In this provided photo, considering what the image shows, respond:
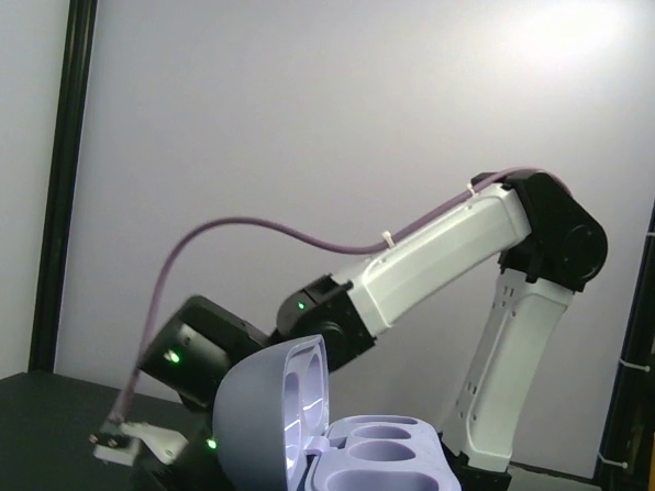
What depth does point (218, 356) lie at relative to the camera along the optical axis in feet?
1.224

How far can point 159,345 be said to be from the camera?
1.222ft

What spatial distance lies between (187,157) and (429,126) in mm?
414

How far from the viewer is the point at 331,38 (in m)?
0.781

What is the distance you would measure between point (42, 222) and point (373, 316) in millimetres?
738

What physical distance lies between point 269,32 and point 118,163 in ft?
1.148

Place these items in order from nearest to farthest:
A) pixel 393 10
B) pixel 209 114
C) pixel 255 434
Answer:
pixel 255 434, pixel 393 10, pixel 209 114

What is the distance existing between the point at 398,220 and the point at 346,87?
23.1 centimetres

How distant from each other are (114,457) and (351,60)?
63.7 cm

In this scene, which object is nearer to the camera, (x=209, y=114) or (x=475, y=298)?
(x=475, y=298)

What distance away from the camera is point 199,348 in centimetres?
37.2

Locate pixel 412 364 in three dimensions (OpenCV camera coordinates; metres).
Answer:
(0.142, 0.197, 0.778)

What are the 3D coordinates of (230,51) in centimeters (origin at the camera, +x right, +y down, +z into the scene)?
(-15.9, -32.4, 82.3)

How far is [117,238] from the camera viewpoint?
0.889 m

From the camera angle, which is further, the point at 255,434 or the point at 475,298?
the point at 475,298

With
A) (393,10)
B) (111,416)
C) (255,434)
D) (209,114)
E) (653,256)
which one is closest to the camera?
(255,434)

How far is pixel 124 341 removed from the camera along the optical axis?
2.911 ft

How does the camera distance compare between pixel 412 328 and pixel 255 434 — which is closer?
pixel 255 434

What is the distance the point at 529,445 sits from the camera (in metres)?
0.741

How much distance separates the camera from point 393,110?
0.764 meters

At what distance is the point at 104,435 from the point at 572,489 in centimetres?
66.6

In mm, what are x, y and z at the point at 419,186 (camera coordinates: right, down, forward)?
(148, -95, 761)

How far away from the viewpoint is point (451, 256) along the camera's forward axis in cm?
40.7
